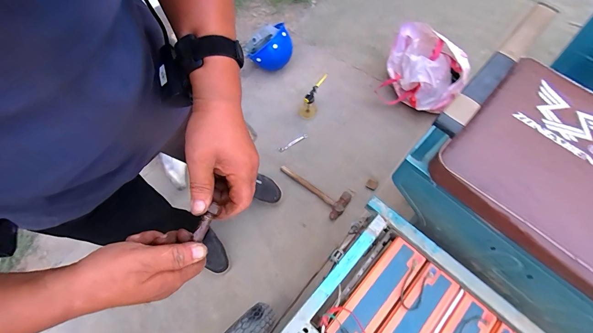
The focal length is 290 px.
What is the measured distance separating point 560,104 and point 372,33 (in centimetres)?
109.7

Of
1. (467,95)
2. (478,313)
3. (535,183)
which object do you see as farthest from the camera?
(478,313)

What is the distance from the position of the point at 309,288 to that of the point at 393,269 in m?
0.442

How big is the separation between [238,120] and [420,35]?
115.3 cm

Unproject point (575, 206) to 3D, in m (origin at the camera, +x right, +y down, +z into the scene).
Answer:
(0.461, 0.067, 0.478)

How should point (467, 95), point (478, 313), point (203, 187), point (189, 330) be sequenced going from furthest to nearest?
1. point (189, 330)
2. point (478, 313)
3. point (467, 95)
4. point (203, 187)

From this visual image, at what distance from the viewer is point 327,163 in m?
1.217

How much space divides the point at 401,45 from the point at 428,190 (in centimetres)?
78.8

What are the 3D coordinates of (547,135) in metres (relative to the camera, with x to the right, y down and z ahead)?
(0.443, -0.055, 0.510)

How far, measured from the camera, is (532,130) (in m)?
0.513

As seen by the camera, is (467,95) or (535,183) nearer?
(467,95)

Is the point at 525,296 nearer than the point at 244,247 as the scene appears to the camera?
Yes

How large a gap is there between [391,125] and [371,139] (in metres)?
0.115

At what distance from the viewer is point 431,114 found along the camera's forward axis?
1.272 meters

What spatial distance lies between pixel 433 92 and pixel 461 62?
0.137 metres

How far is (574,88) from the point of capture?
1.757 feet

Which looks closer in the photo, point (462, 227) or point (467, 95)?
point (467, 95)

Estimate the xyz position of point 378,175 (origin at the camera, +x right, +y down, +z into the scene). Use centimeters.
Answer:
(33.5, 3.8, 118.6)

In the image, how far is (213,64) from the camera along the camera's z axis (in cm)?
30.1

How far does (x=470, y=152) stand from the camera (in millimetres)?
510

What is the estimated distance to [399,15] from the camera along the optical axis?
4.678 feet

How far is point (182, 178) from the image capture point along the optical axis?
1.121m

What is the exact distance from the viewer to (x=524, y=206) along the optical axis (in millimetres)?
472
